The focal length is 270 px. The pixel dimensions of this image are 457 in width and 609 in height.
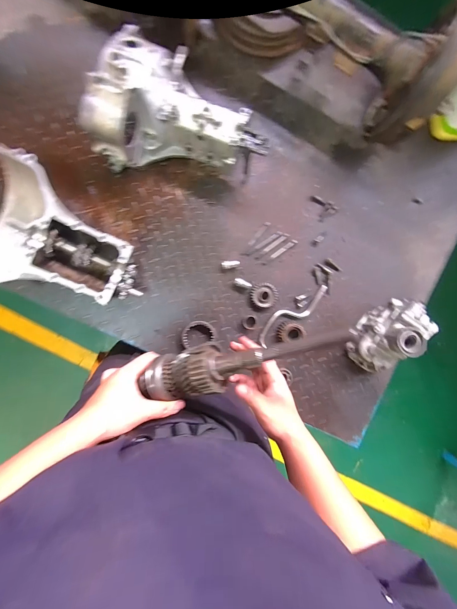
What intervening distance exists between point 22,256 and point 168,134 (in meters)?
0.404

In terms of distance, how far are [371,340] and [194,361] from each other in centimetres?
54.9

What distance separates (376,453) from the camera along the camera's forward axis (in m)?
1.621

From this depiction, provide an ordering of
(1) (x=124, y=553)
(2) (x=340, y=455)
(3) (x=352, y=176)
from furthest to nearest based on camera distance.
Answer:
(2) (x=340, y=455)
(3) (x=352, y=176)
(1) (x=124, y=553)

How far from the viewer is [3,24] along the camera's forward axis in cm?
62.2

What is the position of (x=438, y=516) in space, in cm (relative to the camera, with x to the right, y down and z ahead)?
(123.5, 125.2, 161.9)

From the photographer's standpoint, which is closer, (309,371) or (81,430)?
(81,430)

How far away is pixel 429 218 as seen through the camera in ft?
2.547

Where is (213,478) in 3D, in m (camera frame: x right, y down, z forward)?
(-0.016, 0.180, 0.284)

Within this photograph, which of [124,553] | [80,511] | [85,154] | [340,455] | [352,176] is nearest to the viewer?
[124,553]

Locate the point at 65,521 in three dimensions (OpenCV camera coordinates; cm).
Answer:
(-12.9, 17.3, 21.9)

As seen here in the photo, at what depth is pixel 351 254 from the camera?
76.6cm

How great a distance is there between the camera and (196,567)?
0.198 metres

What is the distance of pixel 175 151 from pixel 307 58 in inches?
17.06

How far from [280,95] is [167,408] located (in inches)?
30.16

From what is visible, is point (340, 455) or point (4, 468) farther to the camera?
point (340, 455)

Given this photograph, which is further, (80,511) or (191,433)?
(191,433)

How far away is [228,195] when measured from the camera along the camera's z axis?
716 mm

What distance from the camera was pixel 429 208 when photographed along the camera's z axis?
2.533ft

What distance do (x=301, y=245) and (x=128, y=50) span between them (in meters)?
0.550

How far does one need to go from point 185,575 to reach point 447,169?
3.351 ft

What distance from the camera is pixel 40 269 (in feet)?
1.788

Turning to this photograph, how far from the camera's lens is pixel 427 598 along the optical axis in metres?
0.292
